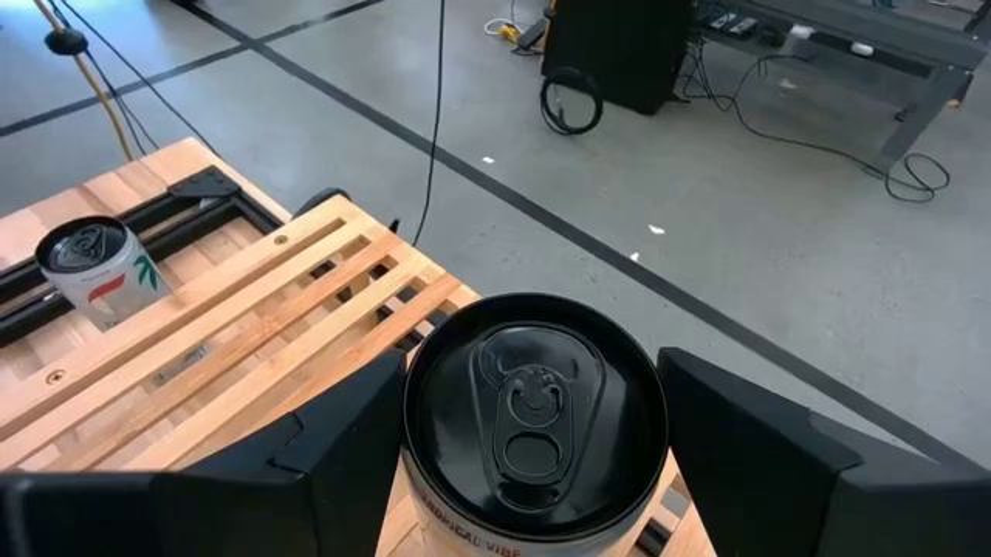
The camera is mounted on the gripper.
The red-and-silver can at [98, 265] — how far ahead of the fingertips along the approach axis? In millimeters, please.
221 mm
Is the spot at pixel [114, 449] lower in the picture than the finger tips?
yes
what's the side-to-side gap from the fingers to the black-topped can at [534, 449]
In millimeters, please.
2 mm left
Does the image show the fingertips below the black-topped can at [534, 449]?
no
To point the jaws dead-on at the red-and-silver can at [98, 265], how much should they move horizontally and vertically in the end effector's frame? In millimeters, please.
277 mm left, 51 mm down
